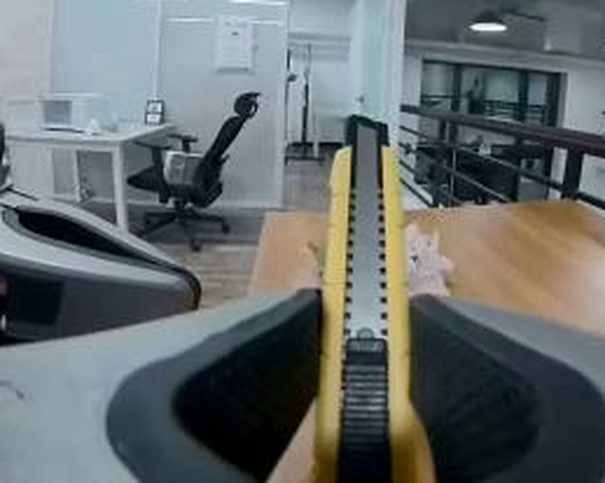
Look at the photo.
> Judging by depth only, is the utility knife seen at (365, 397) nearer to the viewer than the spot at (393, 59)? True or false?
true
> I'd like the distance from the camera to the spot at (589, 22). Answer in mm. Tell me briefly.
The spot at (589, 22) is at a depth of 3775 millimeters.
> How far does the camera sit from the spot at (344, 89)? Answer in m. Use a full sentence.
The distance from the camera to the spot at (344, 89) is 4.742 meters.
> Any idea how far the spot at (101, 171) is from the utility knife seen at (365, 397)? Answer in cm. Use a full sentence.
The actual distance between the spot at (101, 171) and the utility knife seen at (365, 397) is close to 355.4 centimeters.
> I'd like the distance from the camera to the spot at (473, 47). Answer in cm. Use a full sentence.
The camera sees the spot at (473, 47) at a depth of 450.0 centimeters.
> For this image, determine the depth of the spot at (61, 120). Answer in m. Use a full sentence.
The camera sees the spot at (61, 120) at a depth of 2.356 meters.
